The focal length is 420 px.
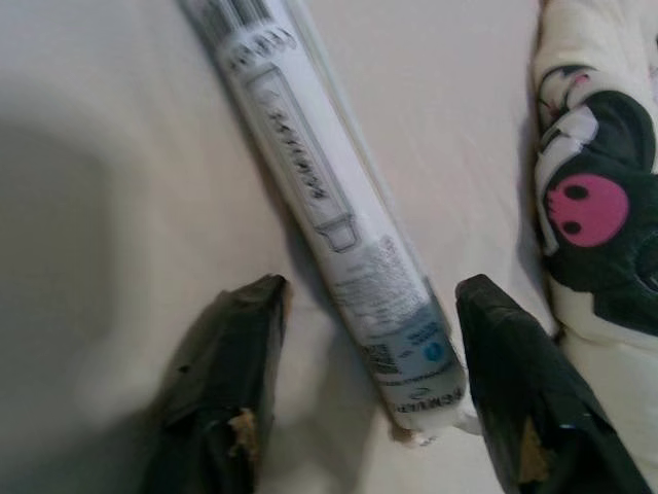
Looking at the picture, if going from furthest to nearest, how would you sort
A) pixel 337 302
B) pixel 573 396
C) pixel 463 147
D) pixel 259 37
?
pixel 463 147
pixel 337 302
pixel 259 37
pixel 573 396

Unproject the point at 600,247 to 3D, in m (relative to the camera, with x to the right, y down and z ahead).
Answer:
(0.124, 0.003, 0.190)

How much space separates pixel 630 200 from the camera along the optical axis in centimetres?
18.5

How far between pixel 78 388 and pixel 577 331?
213mm

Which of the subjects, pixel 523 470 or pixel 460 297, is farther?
pixel 460 297

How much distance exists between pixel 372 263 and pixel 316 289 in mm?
20

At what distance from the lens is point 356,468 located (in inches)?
4.32

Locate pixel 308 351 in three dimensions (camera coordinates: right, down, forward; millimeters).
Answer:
(-5, 28, 106)

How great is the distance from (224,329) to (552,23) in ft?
0.937

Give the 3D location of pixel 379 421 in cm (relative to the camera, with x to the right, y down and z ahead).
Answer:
(1.4, 5.1, 11.8)

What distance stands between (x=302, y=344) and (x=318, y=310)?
0.010 m

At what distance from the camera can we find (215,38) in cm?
9.0

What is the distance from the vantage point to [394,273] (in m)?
0.100

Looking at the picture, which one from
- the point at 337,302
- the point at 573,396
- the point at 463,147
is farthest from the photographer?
the point at 463,147

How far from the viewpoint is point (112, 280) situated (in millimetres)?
75

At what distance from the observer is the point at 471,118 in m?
0.182

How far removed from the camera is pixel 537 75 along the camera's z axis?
0.250m

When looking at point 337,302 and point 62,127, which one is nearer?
point 62,127

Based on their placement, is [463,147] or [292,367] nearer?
[292,367]

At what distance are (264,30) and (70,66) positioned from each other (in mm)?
37

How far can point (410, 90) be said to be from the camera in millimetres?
152

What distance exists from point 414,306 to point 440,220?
0.060m

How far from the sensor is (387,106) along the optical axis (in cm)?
14.1
